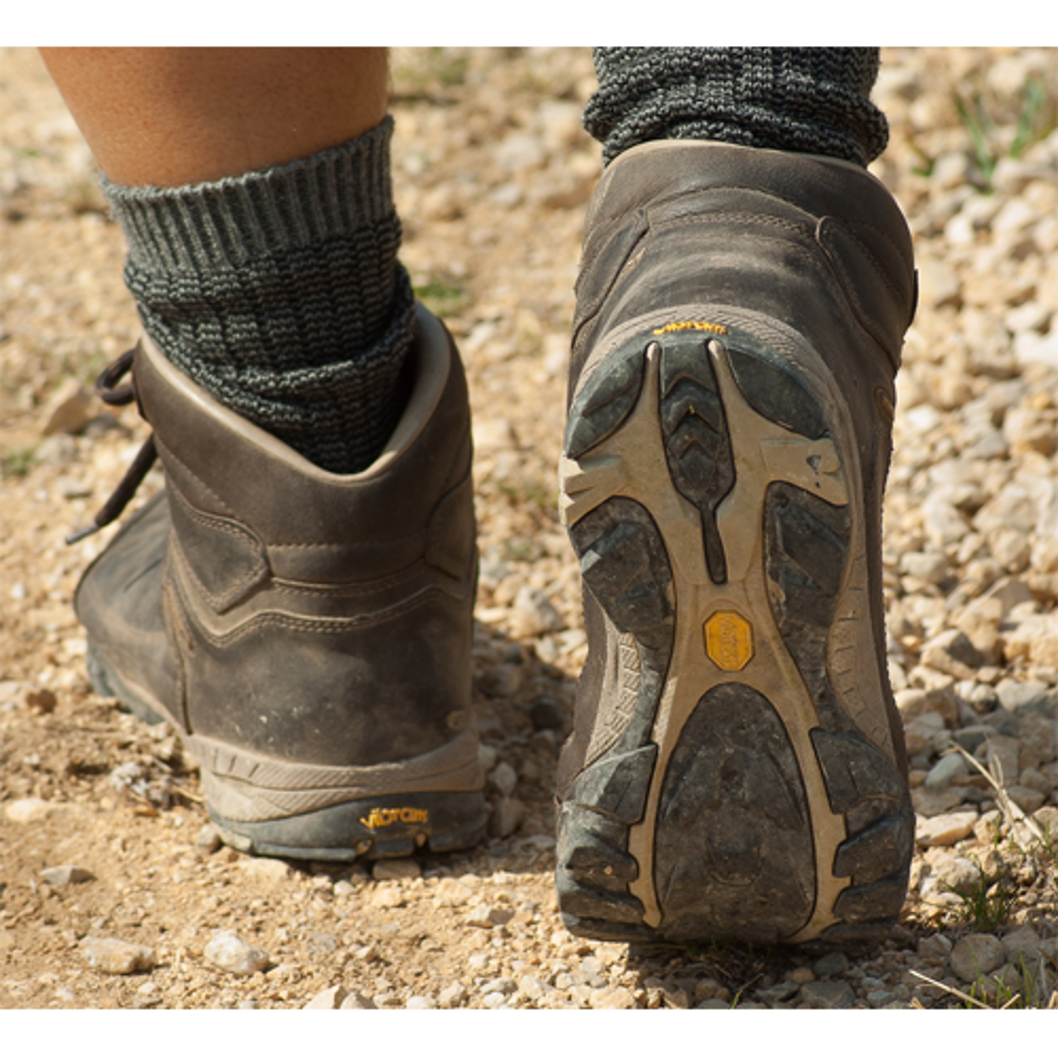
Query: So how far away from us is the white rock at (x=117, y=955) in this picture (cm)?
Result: 56.4
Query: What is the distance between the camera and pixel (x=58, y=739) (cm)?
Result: 67.0
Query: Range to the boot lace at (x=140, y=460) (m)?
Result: 0.696
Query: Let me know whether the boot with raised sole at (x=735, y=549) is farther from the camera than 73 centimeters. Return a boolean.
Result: false
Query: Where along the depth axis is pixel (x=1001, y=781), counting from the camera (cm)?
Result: 60.6
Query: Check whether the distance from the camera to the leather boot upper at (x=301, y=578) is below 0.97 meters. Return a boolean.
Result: true
